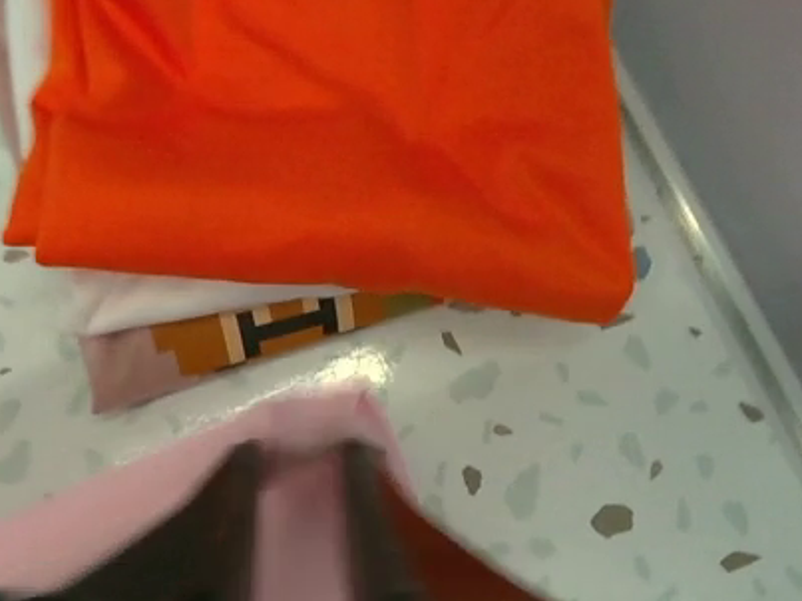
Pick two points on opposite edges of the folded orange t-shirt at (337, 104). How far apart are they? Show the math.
Actual size ≈ 23.7 cm
Edge pixels: (13, 108), (618, 101)
Size in pixels = √((618 - 13)² + (108 - 101)²) = 605 px
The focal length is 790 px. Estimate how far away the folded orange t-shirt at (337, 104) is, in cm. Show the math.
Depth = focal length · actual size / size in pixels = 790 · 23.7 / 605 = 30.9 cm
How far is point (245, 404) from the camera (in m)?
0.34
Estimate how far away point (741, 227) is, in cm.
37.4
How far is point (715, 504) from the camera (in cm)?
34.8
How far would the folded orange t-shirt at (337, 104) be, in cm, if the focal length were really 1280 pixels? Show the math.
Depth = focal length · actual size / size in pixels = 1280 · 23.7 / 605 = 50.1 cm
